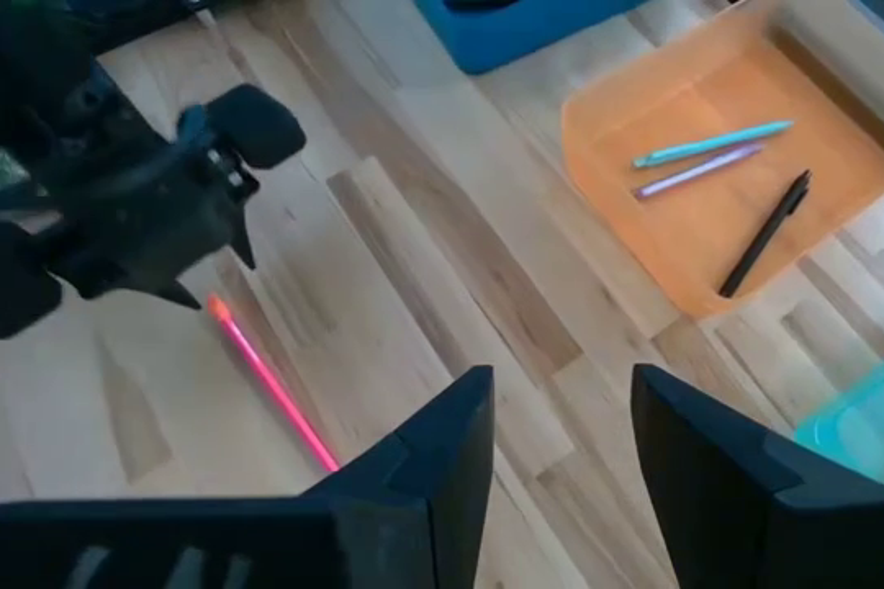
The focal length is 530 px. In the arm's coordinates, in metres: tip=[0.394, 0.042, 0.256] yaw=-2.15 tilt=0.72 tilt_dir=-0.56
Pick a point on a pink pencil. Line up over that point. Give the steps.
Pink pencil: at (220, 310)
Where the gripper would land: (544, 463)
Offset right in the picture ~ -0.236 m
Offset up in the picture ~ 0.105 m
Picture right, in the arm's axes = (cos(yaw), sin(yaw)) = (cos(-2.15), sin(-2.15)) = (-0.547, -0.837)
Picture up, in the arm's axes = (-sin(yaw), cos(yaw)) = (0.837, -0.547)
Move = offset right * picture right + offset up * picture up = -0.236 * (-0.547, -0.837) + 0.105 * (0.837, -0.547) = (0.217, 0.140) m
New position = tip + move = (0.394, 0.042) + (0.217, 0.140) = (0.611, 0.182) m
Length of the move = sqrt(0.217**2 + 0.140**2) = 0.258 m
Lined up before the move (within 0.02 m)? 0.258 >= 0.02, so no
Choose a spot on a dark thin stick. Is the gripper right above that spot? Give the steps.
Dark thin stick: at (798, 188)
Where the gripper would land: (544, 463)
Offset right in the picture ~ 0.208 m
Offset up in the picture ~ 0.211 m
Picture right, in the arm's axes = (cos(yaw), sin(yaw)) = (cos(-2.15), sin(-2.15)) = (-0.547, -0.837)
Picture up, in the arm's axes = (-sin(yaw), cos(yaw)) = (0.837, -0.547)
Move = offset right * picture right + offset up * picture up = 0.208 * (-0.547, -0.837) + 0.211 * (0.837, -0.547) = (0.063, -0.290) m
New position = tip + move = (0.394, 0.042) + (0.063, -0.290) = (0.457, -0.248) m
Length of the move = sqrt(0.063**2 + (-0.290)**2) = 0.297 m
Lined up (within 0.02 m)? 0.297 >= 0.02, so no
